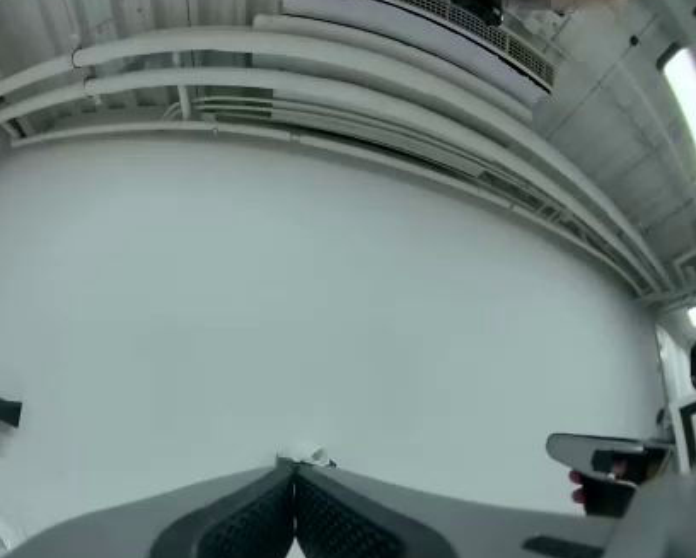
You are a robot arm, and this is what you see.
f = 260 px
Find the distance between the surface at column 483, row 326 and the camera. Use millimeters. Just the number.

1109

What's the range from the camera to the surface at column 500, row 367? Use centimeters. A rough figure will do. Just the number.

104

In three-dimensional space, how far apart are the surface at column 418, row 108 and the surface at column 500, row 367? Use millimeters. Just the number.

1175

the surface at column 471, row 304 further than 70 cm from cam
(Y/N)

Y

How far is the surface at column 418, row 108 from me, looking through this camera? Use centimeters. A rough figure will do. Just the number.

112

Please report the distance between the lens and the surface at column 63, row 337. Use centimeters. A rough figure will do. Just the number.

52

